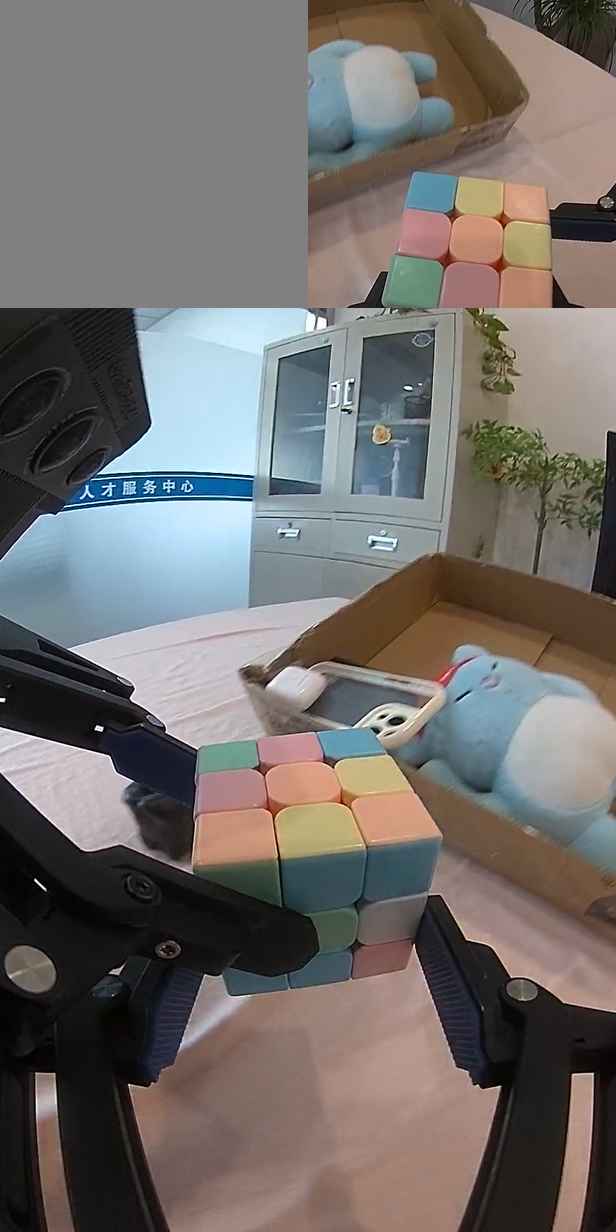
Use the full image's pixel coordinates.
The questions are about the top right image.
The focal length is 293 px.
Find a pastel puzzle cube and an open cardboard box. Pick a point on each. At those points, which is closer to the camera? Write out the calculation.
Pastel puzzle cube: pixel (469, 248), depth ≈ 10.0 cm
Open cardboard box: pixel (464, 42), depth ≈ 39.2 cm
Comparison: 10.0 < 39.2
Answer: pastel puzzle cube
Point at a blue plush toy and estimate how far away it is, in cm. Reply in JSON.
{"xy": [364, 95], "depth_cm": 24.7}
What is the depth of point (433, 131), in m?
0.30
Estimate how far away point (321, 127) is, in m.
0.23
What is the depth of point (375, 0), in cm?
39.7
